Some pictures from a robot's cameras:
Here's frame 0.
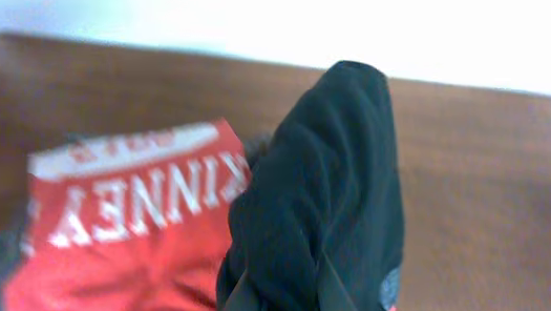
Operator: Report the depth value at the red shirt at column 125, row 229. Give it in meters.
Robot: 0.252 meters
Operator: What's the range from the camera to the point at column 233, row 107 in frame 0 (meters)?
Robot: 0.452 meters
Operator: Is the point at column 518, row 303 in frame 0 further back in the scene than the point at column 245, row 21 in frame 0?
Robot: no
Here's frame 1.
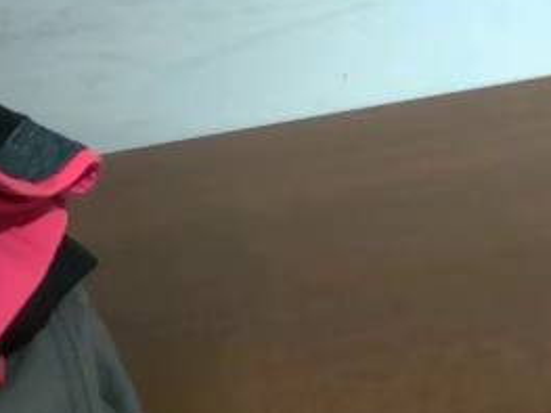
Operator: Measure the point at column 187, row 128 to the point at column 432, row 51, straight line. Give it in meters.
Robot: 0.231 meters
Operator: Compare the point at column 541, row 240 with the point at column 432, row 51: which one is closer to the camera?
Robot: the point at column 541, row 240
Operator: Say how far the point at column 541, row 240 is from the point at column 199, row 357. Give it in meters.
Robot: 0.219 meters
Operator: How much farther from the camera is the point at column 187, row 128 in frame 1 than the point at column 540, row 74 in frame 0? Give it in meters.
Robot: 0.173 meters
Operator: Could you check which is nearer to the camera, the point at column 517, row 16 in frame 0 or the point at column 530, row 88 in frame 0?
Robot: the point at column 517, row 16 in frame 0
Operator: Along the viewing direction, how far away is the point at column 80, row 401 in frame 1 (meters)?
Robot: 0.284 meters
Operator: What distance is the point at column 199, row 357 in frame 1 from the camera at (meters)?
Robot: 0.363 meters
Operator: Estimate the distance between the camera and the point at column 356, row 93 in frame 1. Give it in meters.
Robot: 0.624 meters
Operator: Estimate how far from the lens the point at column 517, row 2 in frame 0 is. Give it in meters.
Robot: 0.360 meters
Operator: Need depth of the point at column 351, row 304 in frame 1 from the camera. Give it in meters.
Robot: 0.388 meters
